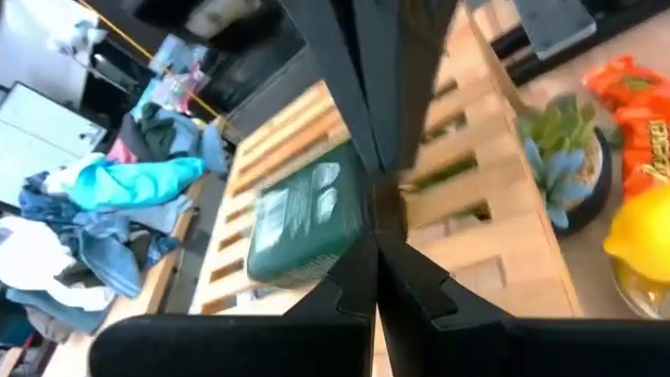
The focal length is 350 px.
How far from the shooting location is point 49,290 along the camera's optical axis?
96.6 cm

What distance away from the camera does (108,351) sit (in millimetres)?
36

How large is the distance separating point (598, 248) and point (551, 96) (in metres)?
0.15

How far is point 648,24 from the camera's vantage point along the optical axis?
289mm

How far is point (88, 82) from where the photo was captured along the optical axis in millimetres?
3198

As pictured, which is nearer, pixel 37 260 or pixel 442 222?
pixel 442 222

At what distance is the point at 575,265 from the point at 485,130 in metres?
0.17

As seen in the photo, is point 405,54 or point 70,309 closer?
point 405,54

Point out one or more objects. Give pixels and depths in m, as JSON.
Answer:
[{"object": "green-labelled tin", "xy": [307, 216], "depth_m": 0.158}]

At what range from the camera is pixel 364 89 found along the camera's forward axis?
98mm

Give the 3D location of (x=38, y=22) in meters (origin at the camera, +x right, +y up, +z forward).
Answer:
(-2.443, 1.372, 2.911)

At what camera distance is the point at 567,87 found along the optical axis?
0.31m

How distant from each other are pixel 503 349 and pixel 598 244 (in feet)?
0.88

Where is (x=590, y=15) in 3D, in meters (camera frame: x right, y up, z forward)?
(0.222, 0.151, 0.304)

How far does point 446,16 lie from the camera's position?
97 millimetres

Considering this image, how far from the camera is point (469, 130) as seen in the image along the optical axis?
6.14 inches

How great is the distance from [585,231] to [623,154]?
59 millimetres

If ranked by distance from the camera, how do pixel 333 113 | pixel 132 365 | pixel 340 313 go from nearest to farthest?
1. pixel 132 365
2. pixel 340 313
3. pixel 333 113
